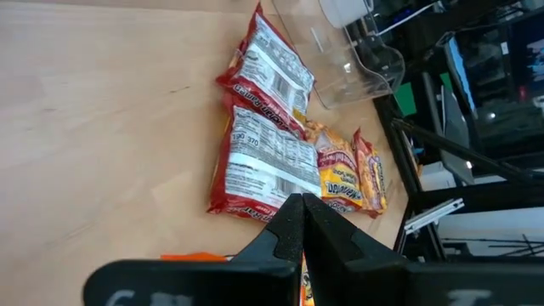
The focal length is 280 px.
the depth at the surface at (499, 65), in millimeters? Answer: 974 millimeters or so.
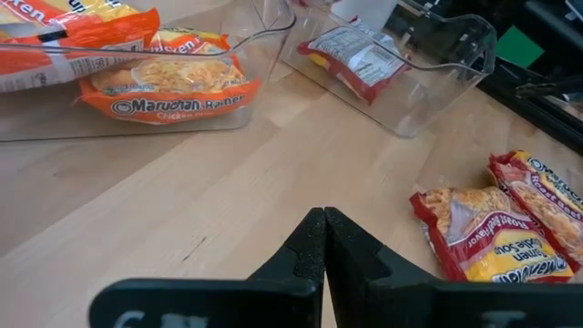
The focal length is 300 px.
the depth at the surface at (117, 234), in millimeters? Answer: 195 millimeters or so.
